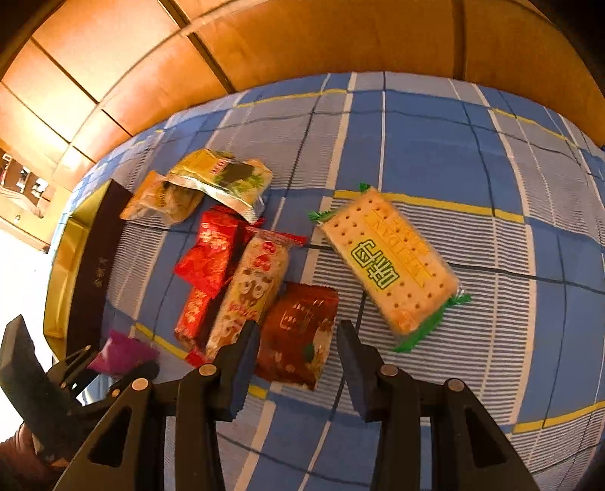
Depth estimate for the surface at (x=364, y=126), please. Tell me briefly.
Answer: Estimated at 186 millimeters.
Using depth, how far is the surface at (x=117, y=302) from the surface at (x=346, y=105)? Tell me briefly.
Answer: Looks like 343 millimeters.
Estimate how far from the lens the surface at (x=393, y=269) is. Tell me briefly.
Answer: I'd estimate 125 millimeters.
How far is the surface at (x=117, y=302) from where the picture was taken? Tell me briefly.
Answer: Its depth is about 214 millimeters.
Between the surface at (x=277, y=366) and the surface at (x=346, y=105), which is further from where the shot was taken? Tell me briefly.
Answer: That would be the surface at (x=346, y=105).
